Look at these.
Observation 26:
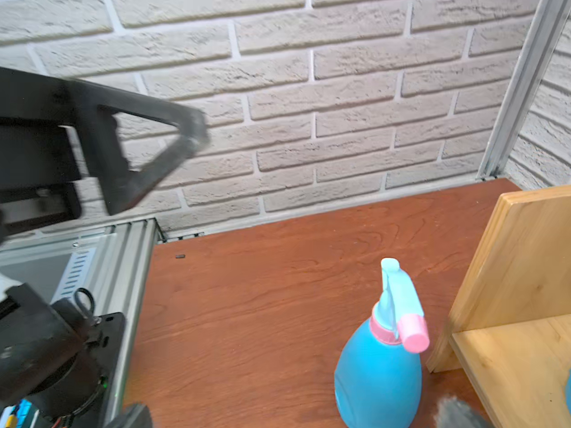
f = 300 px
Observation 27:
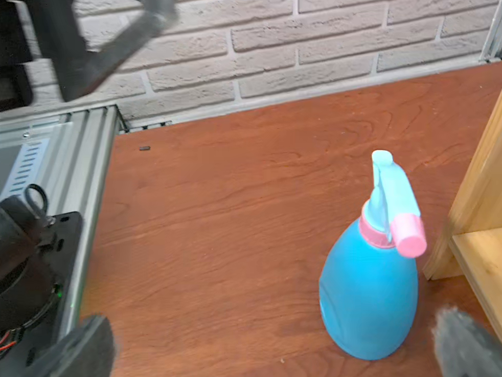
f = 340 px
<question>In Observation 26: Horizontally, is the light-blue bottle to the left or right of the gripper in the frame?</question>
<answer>Right</answer>
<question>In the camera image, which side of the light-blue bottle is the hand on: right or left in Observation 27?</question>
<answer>Left</answer>
